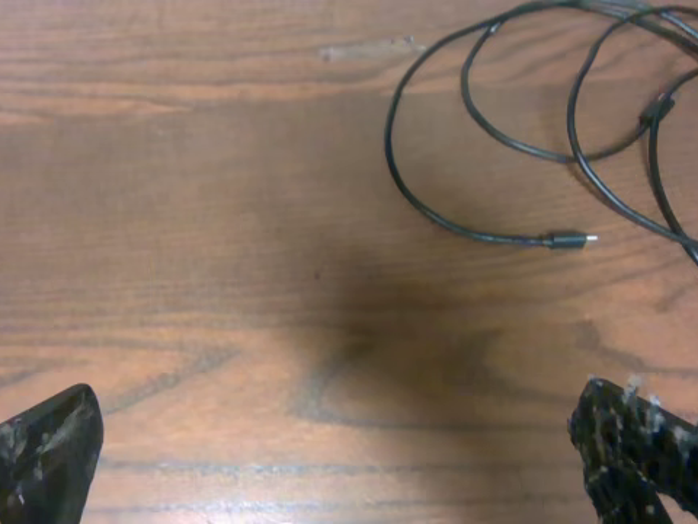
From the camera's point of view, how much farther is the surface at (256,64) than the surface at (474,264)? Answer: About 5.5 cm.
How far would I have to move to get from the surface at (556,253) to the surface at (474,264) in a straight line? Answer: About 5.4 cm.
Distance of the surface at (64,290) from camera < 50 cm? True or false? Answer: True.
